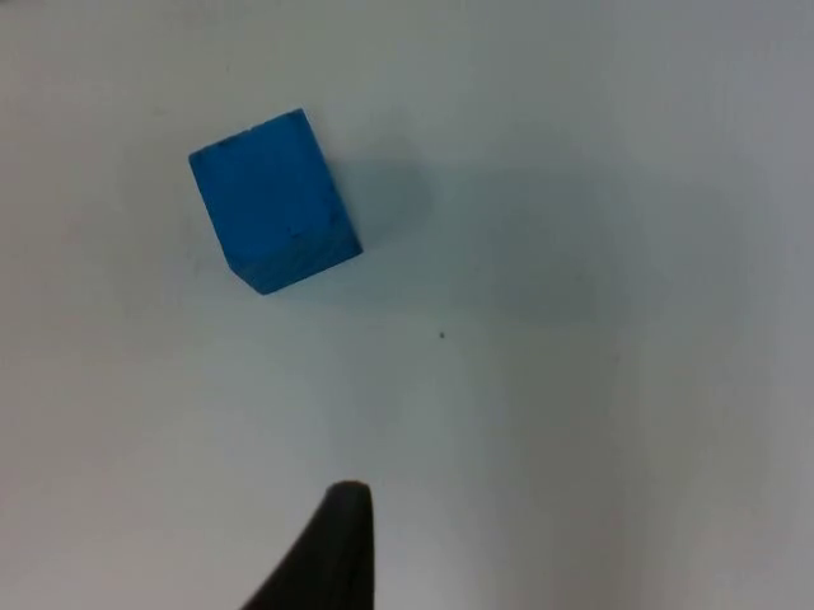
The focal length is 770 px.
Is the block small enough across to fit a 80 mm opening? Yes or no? yes
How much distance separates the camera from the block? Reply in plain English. 296 mm.
